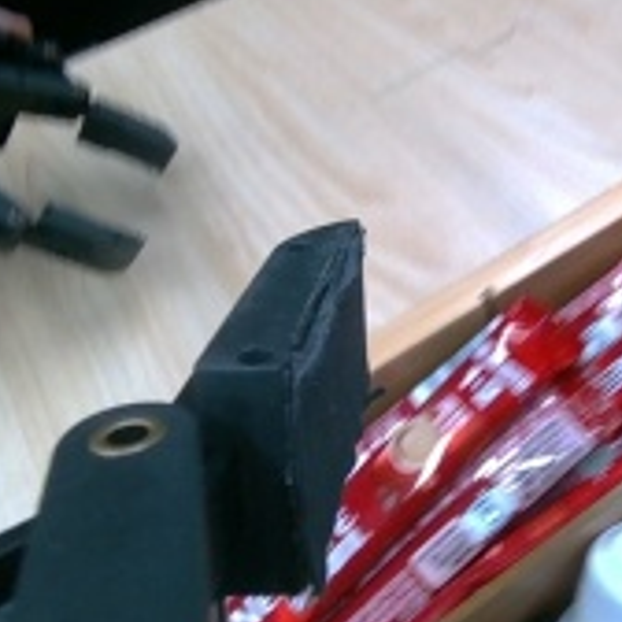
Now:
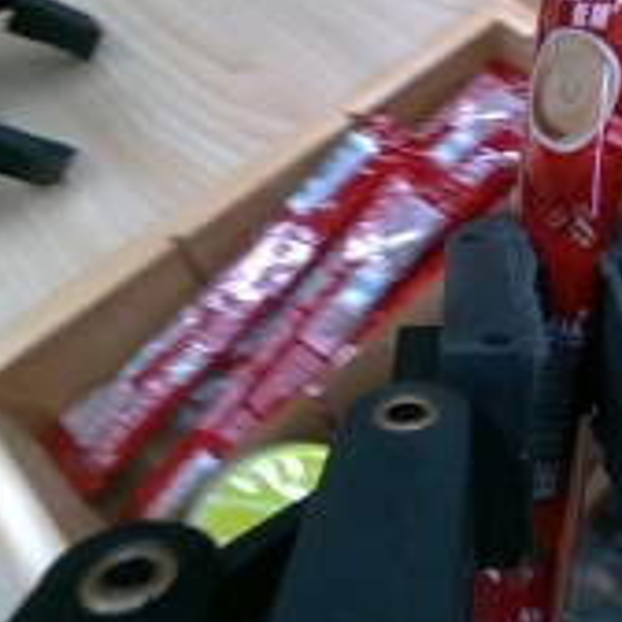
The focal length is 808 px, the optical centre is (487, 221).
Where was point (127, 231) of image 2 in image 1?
hidden
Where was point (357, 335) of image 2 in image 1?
[471, 567]
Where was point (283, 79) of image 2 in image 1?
[413, 214]
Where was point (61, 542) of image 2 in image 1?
out of view
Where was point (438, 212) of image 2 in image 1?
[582, 431]
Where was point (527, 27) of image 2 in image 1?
out of view
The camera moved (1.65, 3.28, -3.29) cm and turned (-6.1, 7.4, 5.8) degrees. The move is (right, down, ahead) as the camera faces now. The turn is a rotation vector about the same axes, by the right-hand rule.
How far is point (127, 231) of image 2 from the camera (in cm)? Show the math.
Match in image 1: hidden, so can't triangulate
Estimated depth ≈ 33.9 cm
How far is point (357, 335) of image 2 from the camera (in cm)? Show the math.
Match in image 1: (471, 567)
Lens distortion: small
Without the rotation = (471, 567) rotated by (6.1, -7.4, -5.8) degrees = (398, 477)
Disparity in y = 477 - 335 = 142 px
Pixels from centre = 477 - 221 = 256 px
Depth = (focal length · move down - pixels from centre · move ahead) / disparity = (808 · 3.28 - 256 · (-3.29)) / 142 = (2650.24 - (-842.24)) / 142 = 3492.48 / 142 = 24.6 cm
